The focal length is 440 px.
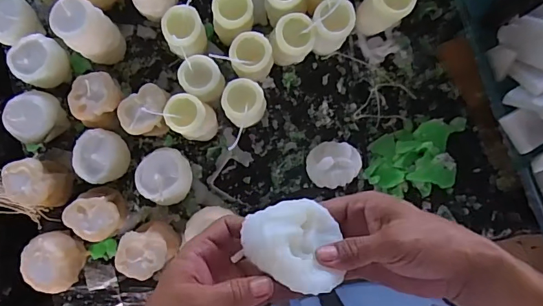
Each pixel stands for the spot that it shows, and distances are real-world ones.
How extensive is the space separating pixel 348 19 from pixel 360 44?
0.114 metres

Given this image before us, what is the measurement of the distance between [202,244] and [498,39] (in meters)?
0.502

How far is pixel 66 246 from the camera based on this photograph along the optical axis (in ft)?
1.900

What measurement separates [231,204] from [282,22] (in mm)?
268

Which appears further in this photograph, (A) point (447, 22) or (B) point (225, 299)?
(A) point (447, 22)

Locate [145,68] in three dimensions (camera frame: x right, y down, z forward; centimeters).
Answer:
(-19.7, -13.1, 65.6)

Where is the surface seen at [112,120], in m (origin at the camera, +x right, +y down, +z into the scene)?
(-0.227, -0.047, 0.599)

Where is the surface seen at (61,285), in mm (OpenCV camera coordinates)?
(-290, 183, 574)

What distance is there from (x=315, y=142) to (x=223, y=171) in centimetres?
14.2

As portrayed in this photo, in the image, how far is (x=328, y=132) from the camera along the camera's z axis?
2.141 feet

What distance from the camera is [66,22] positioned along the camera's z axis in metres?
0.533

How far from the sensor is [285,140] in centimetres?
65.2

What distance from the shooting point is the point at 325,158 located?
1.947 feet

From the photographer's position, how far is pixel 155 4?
23.08 inches

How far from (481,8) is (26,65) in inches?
25.12

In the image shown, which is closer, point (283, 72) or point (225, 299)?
point (225, 299)

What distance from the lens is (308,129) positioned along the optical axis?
65.4 cm

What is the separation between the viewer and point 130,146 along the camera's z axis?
0.631 m

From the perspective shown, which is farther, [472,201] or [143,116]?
[472,201]

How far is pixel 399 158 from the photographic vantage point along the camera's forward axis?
24.98 inches

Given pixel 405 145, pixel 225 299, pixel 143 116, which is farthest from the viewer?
pixel 405 145

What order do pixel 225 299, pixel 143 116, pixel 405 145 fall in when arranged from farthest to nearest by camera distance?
pixel 405 145 → pixel 143 116 → pixel 225 299

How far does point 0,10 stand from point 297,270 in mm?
557
